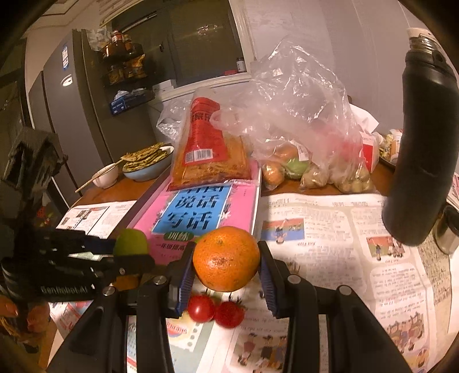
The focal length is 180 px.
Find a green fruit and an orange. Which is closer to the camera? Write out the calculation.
Green fruit: at (131, 241), depth ≈ 15.2 cm
Orange: at (227, 253), depth ≈ 9.2 cm
Depths: 9.2 < 15.2
Answer: orange
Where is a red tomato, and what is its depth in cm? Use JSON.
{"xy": [201, 307], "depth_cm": 14.7}
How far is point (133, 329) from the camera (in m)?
0.144
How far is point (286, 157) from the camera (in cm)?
30.4
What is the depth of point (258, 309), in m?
0.157
